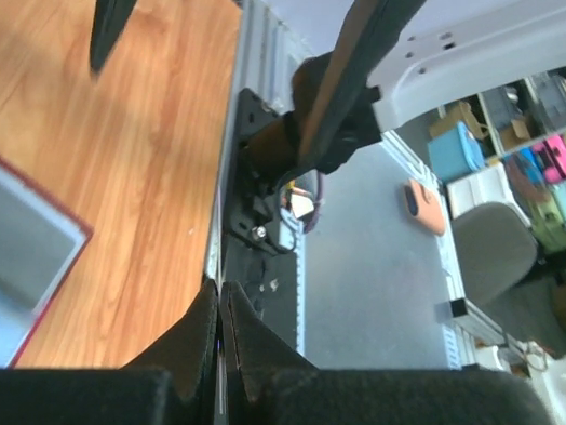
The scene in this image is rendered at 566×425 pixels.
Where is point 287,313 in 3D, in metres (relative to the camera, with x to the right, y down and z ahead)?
(0.004, 0.096, 0.448)

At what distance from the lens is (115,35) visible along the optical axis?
15.7 centimetres

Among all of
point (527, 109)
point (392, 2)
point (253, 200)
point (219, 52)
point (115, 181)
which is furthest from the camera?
point (527, 109)

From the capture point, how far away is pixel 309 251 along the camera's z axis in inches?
20.64

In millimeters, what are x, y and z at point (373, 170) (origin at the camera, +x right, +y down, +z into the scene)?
(139, -66, 759)

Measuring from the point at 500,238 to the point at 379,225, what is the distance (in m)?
0.997

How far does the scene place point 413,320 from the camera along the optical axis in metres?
0.663

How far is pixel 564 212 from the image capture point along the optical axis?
3.708 m

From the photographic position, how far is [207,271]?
391mm

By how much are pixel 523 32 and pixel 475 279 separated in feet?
4.198

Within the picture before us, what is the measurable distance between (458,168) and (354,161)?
10.794 feet

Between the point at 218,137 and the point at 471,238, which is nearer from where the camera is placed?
the point at 218,137

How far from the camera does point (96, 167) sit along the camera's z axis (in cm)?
34.0

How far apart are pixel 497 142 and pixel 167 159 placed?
4160 millimetres

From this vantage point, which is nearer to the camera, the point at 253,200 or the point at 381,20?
the point at 381,20

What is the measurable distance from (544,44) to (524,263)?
1.327m

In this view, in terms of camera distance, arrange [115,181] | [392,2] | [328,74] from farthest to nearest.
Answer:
[115,181] → [328,74] → [392,2]

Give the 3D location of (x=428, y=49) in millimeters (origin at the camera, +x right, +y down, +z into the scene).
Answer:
(115, -131, 395)

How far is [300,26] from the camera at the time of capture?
724mm

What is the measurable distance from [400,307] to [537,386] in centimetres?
43.5

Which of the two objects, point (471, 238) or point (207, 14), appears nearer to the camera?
point (207, 14)

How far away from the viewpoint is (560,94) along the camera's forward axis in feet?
13.337

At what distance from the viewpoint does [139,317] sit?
320mm
